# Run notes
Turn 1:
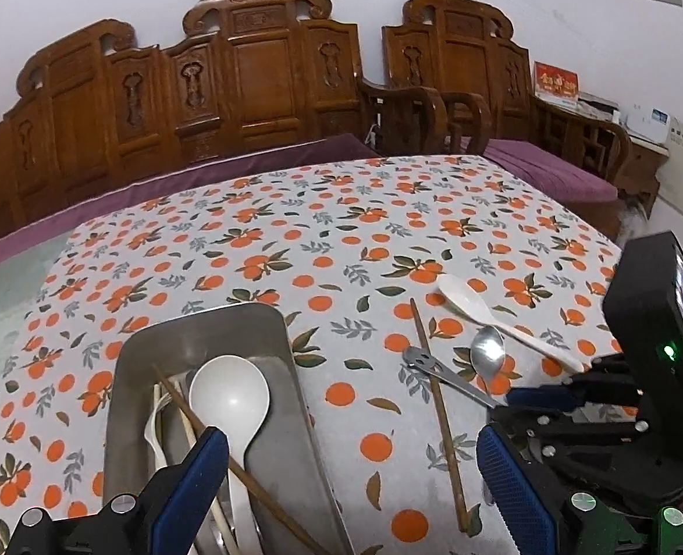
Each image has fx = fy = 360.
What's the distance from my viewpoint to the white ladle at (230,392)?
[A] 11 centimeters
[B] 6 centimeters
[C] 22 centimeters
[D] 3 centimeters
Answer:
C
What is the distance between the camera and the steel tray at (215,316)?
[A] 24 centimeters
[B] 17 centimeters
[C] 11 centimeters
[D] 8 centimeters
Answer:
A
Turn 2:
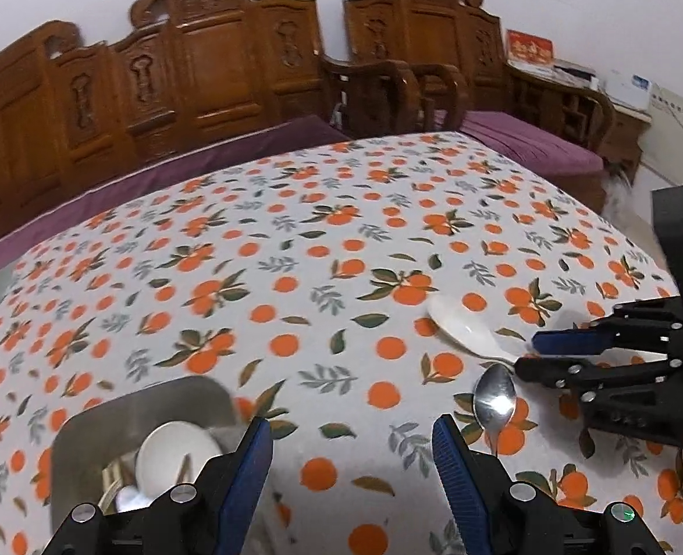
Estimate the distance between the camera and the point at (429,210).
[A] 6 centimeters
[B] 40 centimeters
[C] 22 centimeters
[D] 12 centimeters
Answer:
B
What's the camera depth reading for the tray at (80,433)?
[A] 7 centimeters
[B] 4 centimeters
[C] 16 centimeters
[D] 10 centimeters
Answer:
C
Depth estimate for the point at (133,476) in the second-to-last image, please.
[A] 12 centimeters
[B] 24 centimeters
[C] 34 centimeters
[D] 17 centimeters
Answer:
D
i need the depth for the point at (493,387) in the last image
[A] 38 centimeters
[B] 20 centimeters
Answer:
B
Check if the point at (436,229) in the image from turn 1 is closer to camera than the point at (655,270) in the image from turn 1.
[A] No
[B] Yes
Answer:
A
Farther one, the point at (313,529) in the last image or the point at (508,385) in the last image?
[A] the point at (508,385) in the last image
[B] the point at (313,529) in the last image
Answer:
A
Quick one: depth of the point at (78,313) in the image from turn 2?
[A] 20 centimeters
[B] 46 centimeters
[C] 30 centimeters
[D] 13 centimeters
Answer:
C
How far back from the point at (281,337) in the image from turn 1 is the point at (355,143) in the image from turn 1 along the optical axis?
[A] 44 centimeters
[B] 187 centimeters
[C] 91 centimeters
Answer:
C
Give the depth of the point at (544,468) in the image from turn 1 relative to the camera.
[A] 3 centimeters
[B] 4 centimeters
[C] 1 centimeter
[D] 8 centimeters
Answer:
D
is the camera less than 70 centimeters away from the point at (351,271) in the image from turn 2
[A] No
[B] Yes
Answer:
B
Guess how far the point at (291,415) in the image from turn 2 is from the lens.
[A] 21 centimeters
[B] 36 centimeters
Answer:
A
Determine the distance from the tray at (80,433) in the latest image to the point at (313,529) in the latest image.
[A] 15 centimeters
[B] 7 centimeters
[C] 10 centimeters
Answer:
A
